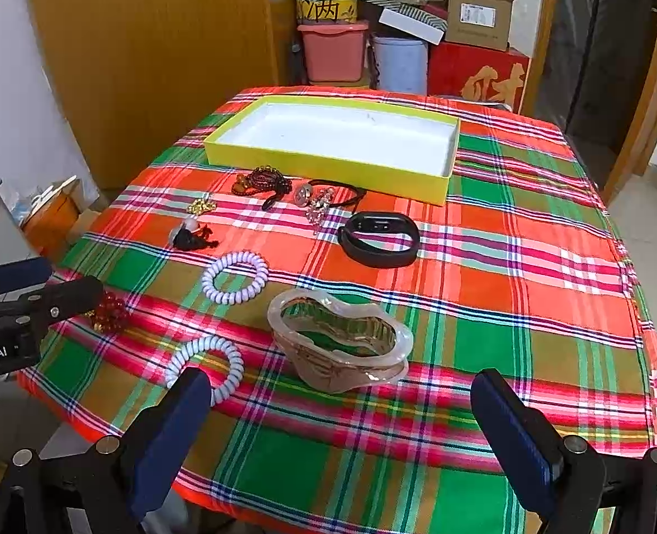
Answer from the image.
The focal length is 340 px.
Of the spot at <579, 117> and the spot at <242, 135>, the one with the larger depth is the spot at <579, 117>.
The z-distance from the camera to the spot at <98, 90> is 81 cm.
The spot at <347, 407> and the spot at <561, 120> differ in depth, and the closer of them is the spot at <347, 407>.
